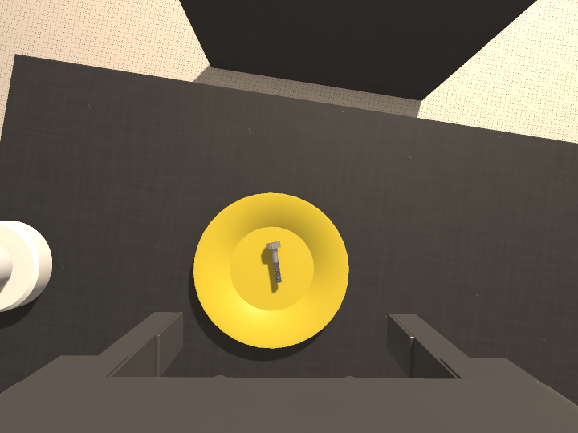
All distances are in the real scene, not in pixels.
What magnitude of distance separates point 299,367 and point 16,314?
29.6 cm

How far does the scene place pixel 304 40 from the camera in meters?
0.789

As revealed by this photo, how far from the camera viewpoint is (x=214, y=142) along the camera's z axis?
324 millimetres

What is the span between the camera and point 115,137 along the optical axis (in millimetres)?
323

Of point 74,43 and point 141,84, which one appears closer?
point 141,84

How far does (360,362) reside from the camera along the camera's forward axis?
0.324 metres

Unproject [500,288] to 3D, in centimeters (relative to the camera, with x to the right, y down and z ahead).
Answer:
(22.2, 7.5, 32.7)

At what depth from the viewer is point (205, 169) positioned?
12.75 inches

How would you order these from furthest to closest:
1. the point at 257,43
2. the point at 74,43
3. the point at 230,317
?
1. the point at 74,43
2. the point at 257,43
3. the point at 230,317

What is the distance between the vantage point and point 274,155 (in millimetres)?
325

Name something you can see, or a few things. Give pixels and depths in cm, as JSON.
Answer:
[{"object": "plate", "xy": [250, 273], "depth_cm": 31.9}, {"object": "bolt", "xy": [275, 259], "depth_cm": 31.0}]

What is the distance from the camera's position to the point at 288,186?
325 millimetres

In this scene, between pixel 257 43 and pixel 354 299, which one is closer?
pixel 354 299

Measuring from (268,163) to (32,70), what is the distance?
26.3 cm

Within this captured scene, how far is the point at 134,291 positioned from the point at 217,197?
0.129 metres

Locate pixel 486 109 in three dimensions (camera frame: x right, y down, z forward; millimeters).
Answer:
(652, -354, 1030)

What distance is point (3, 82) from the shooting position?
100.9 centimetres

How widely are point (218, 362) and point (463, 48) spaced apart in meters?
0.827
